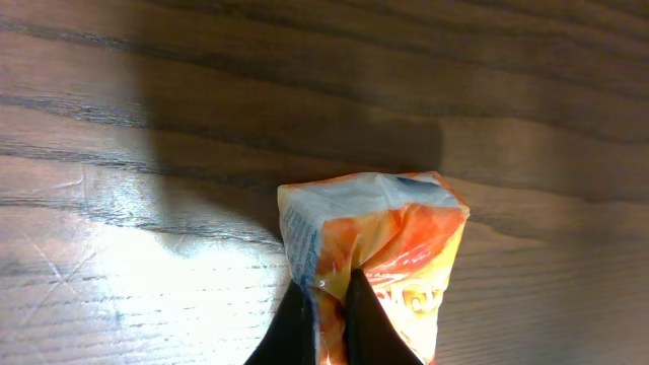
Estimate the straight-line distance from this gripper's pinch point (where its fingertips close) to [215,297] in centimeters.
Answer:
3.6

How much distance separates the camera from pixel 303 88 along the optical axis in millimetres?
89

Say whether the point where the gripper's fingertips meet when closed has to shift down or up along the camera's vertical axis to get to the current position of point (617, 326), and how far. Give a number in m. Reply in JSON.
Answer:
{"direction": "down", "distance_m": 0.046}

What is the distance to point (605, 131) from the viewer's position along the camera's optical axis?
4.90 inches

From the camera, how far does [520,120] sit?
0.368 feet

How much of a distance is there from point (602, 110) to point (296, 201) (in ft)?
0.391

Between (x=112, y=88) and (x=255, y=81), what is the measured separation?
0.111 feet

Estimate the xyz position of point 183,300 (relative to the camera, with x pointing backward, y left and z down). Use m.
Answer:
(-0.104, 0.044, 0.038)

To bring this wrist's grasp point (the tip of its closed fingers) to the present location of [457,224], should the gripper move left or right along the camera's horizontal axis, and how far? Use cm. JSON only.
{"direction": "right", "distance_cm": 3.8}

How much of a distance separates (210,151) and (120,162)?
0.023 metres

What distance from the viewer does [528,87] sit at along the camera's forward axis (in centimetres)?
10.8

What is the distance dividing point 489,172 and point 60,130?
12.9 centimetres

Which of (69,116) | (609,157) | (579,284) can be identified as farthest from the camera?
(579,284)

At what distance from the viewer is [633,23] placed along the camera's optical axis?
0.109m

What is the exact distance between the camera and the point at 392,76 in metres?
0.095

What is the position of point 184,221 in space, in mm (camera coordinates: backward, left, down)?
(-94, 40, 12)

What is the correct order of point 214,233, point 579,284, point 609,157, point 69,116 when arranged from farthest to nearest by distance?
point 579,284 → point 609,157 → point 214,233 → point 69,116

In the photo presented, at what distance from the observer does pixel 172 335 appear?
107 millimetres

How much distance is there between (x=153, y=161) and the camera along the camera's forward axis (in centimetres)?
8.6

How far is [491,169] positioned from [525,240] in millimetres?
42

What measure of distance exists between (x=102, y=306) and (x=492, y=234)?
0.137 m

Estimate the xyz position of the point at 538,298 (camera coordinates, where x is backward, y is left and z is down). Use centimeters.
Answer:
(-15.2, -10.2, 5.5)

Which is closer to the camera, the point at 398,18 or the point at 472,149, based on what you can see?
the point at 398,18

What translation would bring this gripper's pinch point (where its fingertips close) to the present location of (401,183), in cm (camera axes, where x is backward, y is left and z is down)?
(-0.1, -2.3, -3.4)

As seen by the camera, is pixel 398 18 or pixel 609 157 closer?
pixel 398 18

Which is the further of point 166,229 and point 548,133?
point 548,133

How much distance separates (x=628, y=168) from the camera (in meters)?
0.135
